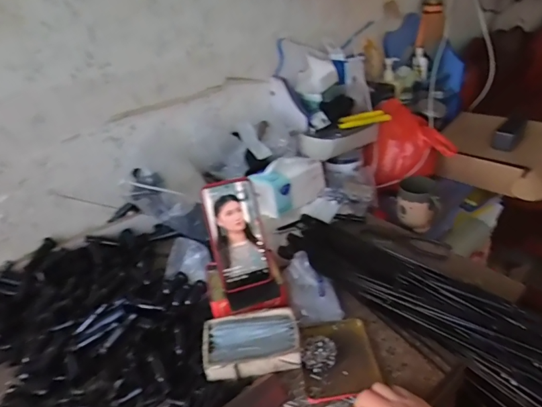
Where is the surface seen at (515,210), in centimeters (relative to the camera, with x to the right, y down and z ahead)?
(80.8, 2.3, 123.1)

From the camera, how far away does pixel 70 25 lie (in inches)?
27.74

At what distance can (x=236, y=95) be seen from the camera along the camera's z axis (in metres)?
0.934

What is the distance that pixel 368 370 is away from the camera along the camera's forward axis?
527 mm

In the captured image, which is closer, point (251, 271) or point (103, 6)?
point (251, 271)

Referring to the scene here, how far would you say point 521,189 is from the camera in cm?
93.0

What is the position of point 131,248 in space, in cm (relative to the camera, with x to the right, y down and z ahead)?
(-27.7, 9.1, 82.5)

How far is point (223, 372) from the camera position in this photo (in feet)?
1.721

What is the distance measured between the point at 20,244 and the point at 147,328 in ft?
1.132

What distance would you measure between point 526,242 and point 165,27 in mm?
1304

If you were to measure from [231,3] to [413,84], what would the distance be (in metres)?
0.676

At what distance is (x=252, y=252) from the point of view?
609mm

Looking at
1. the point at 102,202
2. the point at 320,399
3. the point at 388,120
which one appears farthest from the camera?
the point at 388,120

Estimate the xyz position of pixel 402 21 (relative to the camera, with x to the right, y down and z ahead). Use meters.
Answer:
(0.425, -0.586, 1.236)

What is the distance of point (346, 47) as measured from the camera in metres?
0.982

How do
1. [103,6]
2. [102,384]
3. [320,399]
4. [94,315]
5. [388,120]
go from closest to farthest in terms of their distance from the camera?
1. [320,399]
2. [102,384]
3. [94,315]
4. [103,6]
5. [388,120]

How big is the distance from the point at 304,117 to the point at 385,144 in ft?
0.732

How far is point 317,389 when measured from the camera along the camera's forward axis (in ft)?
1.679

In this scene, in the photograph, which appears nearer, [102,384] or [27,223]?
[102,384]

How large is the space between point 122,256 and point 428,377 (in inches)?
23.88

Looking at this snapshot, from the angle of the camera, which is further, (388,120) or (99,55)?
(388,120)

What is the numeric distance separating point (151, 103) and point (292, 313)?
51.9 centimetres

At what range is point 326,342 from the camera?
21.78 inches
